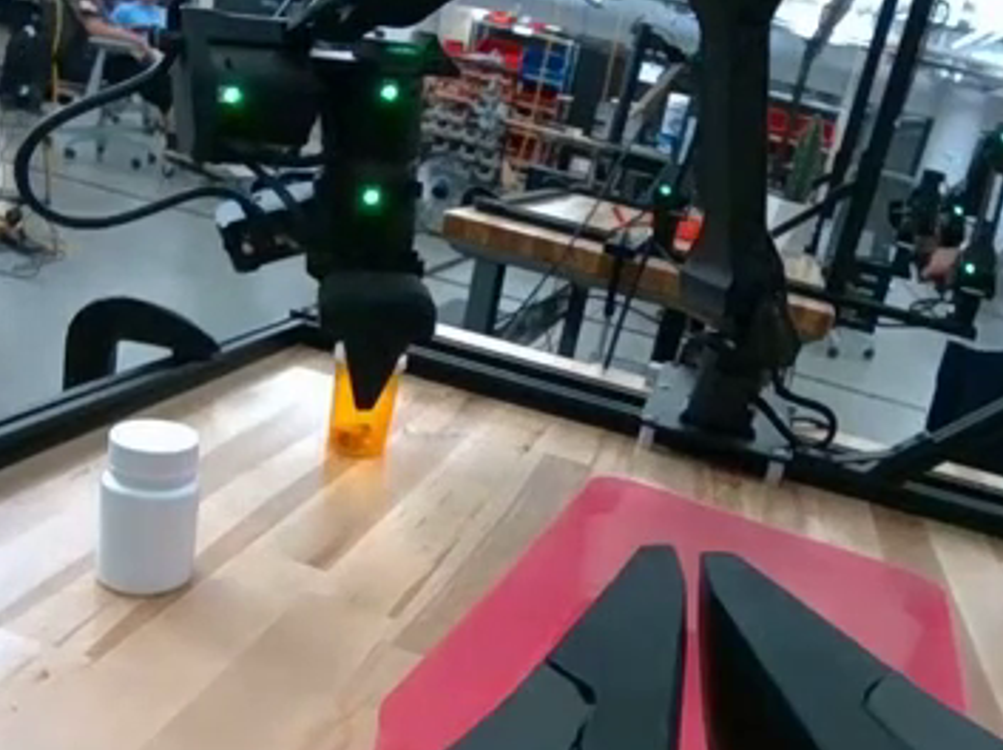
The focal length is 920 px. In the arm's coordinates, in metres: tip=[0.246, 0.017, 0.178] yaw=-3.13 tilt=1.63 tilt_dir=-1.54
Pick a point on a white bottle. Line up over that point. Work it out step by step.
White bottle: pixel (149, 478)
Going straight down, the gripper lands: below the picture
Error right in the picture: about -0.187 m
Error up in the picture: about 0.270 m
Picture right, in the arm's axes = (cos(yaw), sin(yaw)) = (cos(-3.13), sin(-3.13)) = (-1.000, -0.012)
Picture up, in the arm's axes = (-sin(yaw), cos(yaw)) = (0.012, -1.000)
Move = error right * picture right + error up * picture up = -0.187 * (-1.000, -0.012) + 0.270 * (0.012, -1.000) = (0.190, -0.268) m
Goal = tip + move = (0.246, 0.017) + (0.190, -0.268) = (0.436, -0.251) m
Distance to move = sqrt(0.190^2 + (-0.268)^2) = 0.329 m
Lined up before moving (within 0.02 m)? 0.329 >= 0.02, so no
